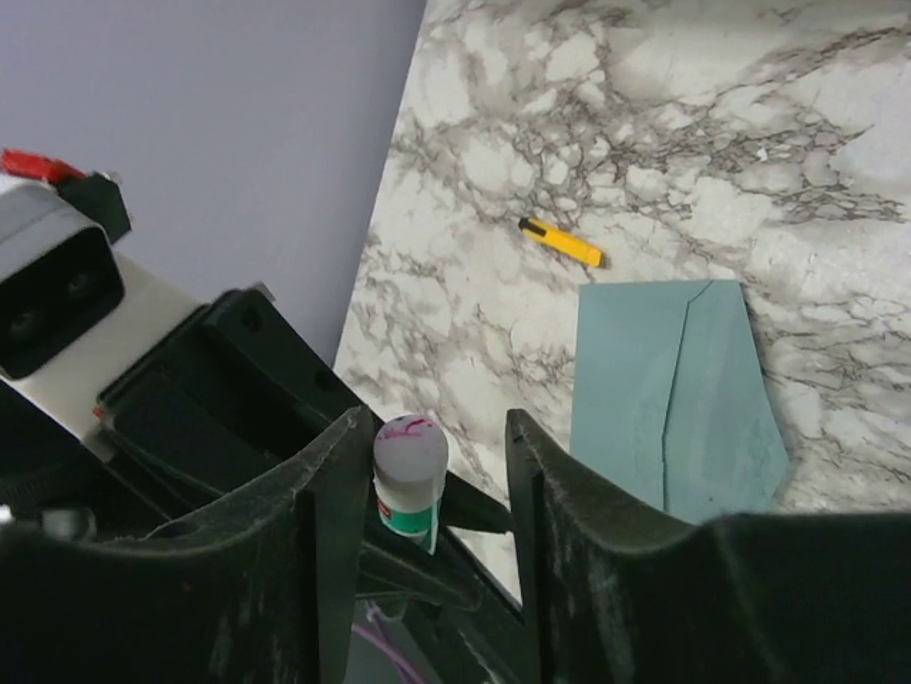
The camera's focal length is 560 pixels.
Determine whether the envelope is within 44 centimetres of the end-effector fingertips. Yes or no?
Yes
